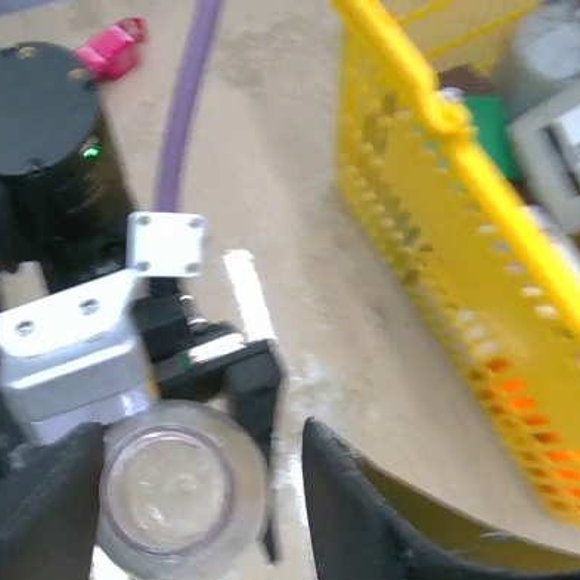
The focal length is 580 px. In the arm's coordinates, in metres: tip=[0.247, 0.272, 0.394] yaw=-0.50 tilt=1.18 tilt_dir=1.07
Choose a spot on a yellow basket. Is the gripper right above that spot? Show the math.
Yellow basket: at (577, 413)
Spot straight below the gripper: (204, 447)
Error right in the picture ≈ 0.231 m
Error up in the picture ≈ 0.049 m
Picture right, in the arm's axes = (cos(yaw), sin(yaw)) = (cos(-0.50), sin(-0.50)) = (0.878, -0.479)
Picture up, in the arm's axes = (-sin(yaw), cos(yaw)) = (0.479, 0.878)
Move = error right * picture right + error up * picture up = 0.231 * (0.878, -0.479) + 0.049 * (0.479, 0.878) = (0.226, -0.068) m
Target = tip + move = (0.247, 0.272) + (0.226, -0.068) = (0.473, 0.204) m
Length of the move = sqrt(0.226^2 + (-0.068)^2) = 0.236 m
Lined up (within 0.02 m)? 0.236 >= 0.02, so no
